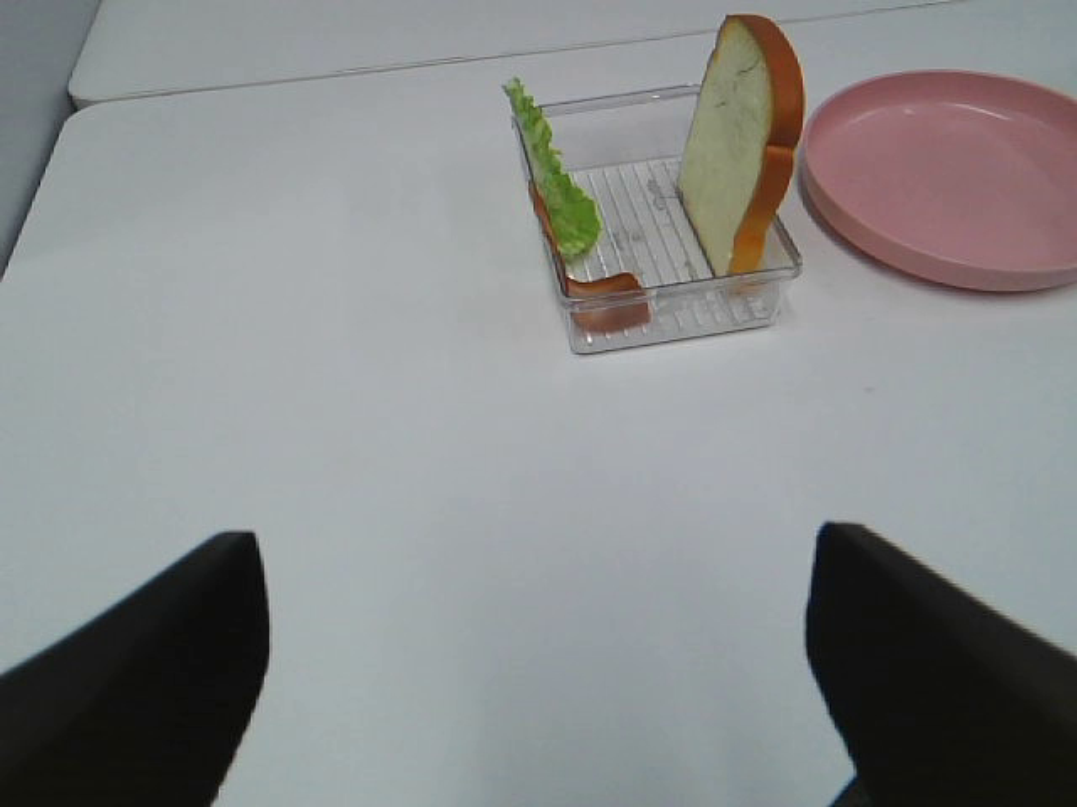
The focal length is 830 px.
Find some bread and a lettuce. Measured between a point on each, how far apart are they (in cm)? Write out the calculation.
Bread: at (749, 108), depth ~ 44.6 cm
Lettuce: at (574, 210), depth ~ 53.3 cm
Gap in the image plane ~ 9.7 cm
Depth gap = 53.3 - 44.6 = 8.7 cm
Total distance = sqrt(gap in the image plane**2 + depth gap**2) = sqrt(9.7**2 + 8.7**2) = 13.0 cm
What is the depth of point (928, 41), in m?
0.688
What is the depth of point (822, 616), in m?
0.117
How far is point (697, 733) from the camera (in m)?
0.339
